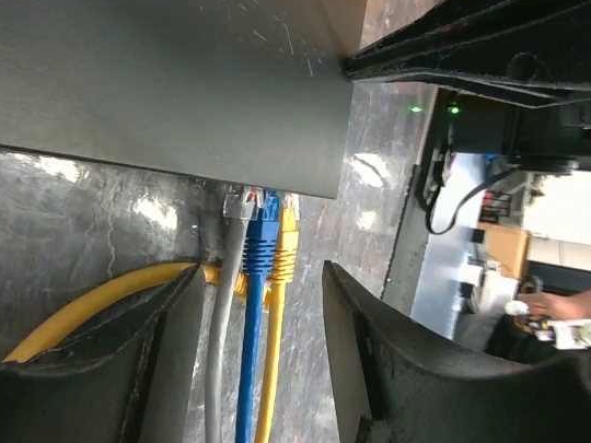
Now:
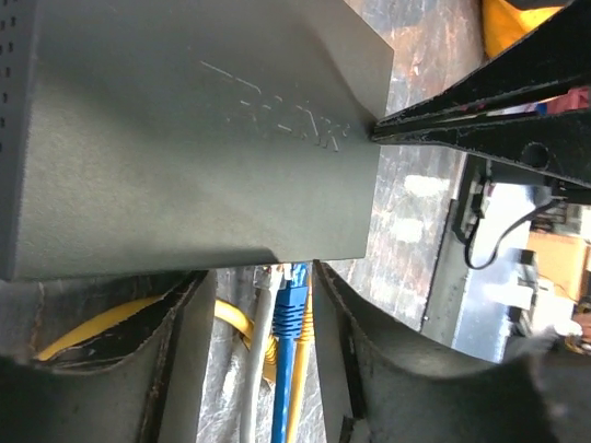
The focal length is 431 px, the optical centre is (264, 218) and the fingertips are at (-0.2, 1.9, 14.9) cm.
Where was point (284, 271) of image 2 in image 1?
[256, 201]
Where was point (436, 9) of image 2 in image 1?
out of view
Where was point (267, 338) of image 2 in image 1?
[237, 274]
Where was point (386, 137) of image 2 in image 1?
[362, 70]
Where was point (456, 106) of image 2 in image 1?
[439, 27]
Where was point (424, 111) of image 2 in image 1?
[403, 37]
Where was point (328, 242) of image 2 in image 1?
[301, 176]
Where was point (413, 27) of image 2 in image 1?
out of view
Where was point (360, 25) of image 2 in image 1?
out of view
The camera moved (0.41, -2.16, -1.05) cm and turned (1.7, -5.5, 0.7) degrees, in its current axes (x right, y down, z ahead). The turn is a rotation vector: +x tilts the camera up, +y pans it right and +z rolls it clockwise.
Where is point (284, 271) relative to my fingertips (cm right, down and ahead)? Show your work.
Same point in image 1: (256, 201)
Lens distortion: small
Corrected for the turn = (256, 201) rotated by (-1.7, 5.5, -0.7) degrees = (297, 214)
Disparity in y = 214 - 271 = -57 px
Pixels from centre = 214 - 218 = -4 px
Depth = (focal length * move down - pixels from centre * move ahead) / disparity = (431 * (-2.16) - (-4) * (-1.05)) / (-57) = (-930.96 - 4.2) / (-57) = -935.16 / (-57) = 16.4 cm
Right of the camera = (x - centre x) * depth / focal length = (284 - 264) * 16.4 / 431 = 0.8 cm
Down from the camera = (y - centre y) * depth / focal length = (271 - 218) * 16.4 / 431 = 2.0 cm
From the fingertips = (right, down, depth) - fingertips = (0.8, 2.0, 16.4) - (-0.2, 1.9, 14.9) = (1.0, 0.1, 1.5) cm
Would the fingertips close on that exact spot? maybe
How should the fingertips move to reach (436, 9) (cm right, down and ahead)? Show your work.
Same point in image 1: out of view, so can't triangulate
Depth by eye ≈ 30.9 cm
Right of the camera ≈ 12.5 cm
Down from the camera ≈ -15.2 cm
From the fingertips = (right, down, depth) - fingertips = (12.5, -15.2, 30.9) - (-0.2, 1.9, 14.9) = (12.7, -17.1, 16.0) cm
Would the fingertips close on that exact spot? no
